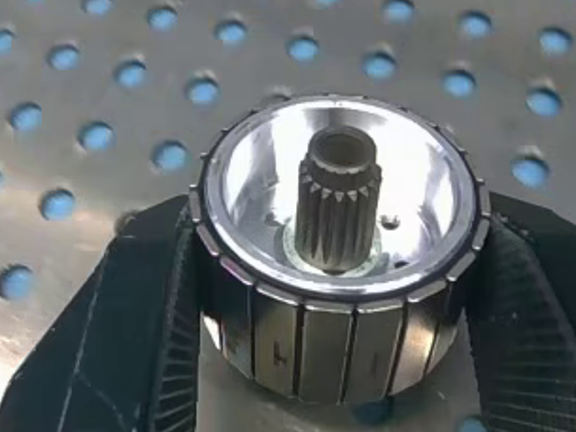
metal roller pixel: (338, 246)
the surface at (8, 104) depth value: 15.1 cm
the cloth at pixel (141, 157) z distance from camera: not visible
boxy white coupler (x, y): no boxy white coupler visible
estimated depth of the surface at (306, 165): 8.8 cm
